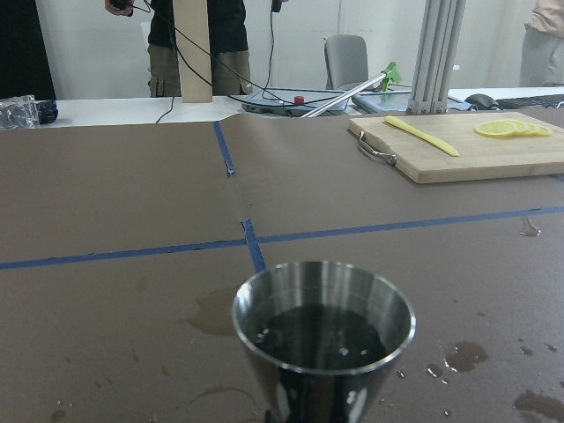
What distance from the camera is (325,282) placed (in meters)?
0.207

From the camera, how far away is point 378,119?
679 mm

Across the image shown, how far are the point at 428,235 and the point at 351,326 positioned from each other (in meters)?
0.216

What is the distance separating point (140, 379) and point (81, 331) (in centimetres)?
6.2

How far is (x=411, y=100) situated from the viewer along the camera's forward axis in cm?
75.9

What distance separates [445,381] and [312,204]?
23.3 centimetres

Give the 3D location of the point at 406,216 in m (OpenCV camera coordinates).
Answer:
(0.126, 0.003, 0.417)

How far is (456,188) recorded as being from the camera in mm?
481

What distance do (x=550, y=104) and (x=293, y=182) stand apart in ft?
3.860

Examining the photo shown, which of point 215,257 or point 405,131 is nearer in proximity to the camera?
point 215,257

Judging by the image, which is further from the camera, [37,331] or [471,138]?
[471,138]

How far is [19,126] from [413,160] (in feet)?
2.813

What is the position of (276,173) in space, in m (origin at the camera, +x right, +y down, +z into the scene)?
(-0.008, -0.051, 0.512)

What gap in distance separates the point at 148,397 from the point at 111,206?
24.9 cm

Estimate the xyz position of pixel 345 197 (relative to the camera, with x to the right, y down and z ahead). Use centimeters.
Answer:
(6.9, -1.8, 45.2)

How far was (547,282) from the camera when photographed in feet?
1.061

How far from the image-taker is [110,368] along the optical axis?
0.242m

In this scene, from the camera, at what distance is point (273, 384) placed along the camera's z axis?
16.3 centimetres

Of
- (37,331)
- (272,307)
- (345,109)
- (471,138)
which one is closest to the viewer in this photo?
(272,307)

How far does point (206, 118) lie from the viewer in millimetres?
1122

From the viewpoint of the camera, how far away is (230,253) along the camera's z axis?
0.351 m

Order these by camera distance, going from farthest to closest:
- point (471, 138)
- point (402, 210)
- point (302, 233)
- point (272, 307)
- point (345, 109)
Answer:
1. point (345, 109)
2. point (471, 138)
3. point (402, 210)
4. point (302, 233)
5. point (272, 307)
